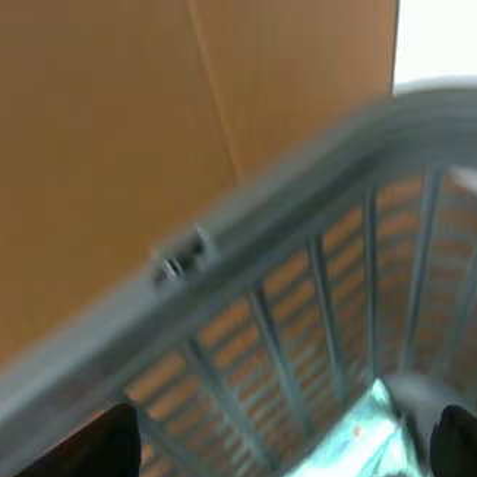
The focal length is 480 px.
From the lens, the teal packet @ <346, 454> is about 0.33 m away.
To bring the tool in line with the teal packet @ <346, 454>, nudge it right.
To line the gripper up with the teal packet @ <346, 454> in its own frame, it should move 0.04 m to the right and 0.19 m down.
